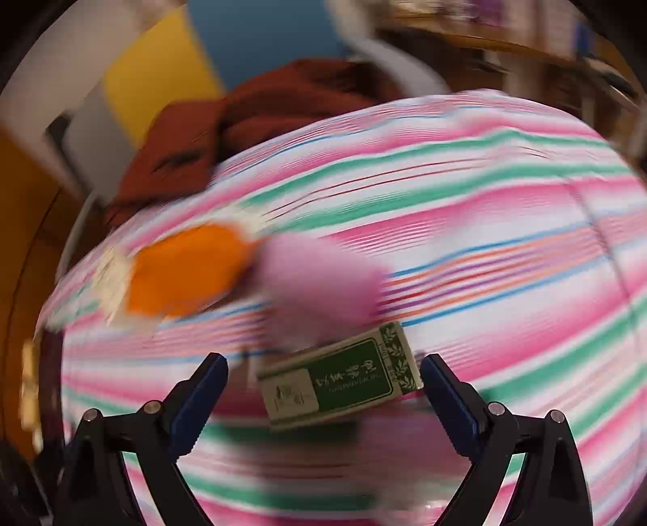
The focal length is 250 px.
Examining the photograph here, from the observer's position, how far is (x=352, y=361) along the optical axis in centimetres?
10.1

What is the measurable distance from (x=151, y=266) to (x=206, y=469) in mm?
143

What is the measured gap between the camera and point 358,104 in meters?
0.27

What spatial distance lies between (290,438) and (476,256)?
0.15m

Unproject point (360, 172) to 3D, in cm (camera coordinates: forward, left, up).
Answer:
(17.9, -3.0, 8.7)

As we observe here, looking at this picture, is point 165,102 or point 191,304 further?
point 165,102

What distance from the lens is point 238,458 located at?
12.3cm

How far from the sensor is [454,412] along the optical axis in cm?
7.2

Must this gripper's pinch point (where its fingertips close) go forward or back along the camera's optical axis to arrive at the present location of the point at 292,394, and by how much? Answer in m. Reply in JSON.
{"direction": "back", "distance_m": 0.022}

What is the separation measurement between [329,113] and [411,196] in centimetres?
19.7

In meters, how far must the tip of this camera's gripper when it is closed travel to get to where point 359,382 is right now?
0.04

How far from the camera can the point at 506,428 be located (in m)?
0.05

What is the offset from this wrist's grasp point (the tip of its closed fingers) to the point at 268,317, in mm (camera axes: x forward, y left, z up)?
(26, 35, 15)

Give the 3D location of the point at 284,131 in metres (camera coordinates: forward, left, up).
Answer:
(0.261, 0.046, 0.185)

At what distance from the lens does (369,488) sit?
0.10 metres

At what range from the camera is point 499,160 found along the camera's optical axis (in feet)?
0.47

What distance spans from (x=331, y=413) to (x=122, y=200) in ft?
1.20

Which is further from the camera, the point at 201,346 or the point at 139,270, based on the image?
the point at 201,346

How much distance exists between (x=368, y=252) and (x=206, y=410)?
0.12 meters

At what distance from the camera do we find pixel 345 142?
19.9cm

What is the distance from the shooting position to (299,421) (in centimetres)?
10.3

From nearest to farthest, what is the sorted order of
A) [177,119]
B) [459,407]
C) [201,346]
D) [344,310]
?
[459,407]
[344,310]
[201,346]
[177,119]

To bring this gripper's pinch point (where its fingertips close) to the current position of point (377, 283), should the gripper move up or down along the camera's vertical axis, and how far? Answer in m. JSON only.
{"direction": "up", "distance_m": 0.037}

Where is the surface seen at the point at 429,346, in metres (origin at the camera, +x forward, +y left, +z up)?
(0.120, -0.056, -0.033)

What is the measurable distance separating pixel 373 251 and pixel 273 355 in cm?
8.8

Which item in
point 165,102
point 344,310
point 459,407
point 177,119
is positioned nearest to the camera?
point 459,407
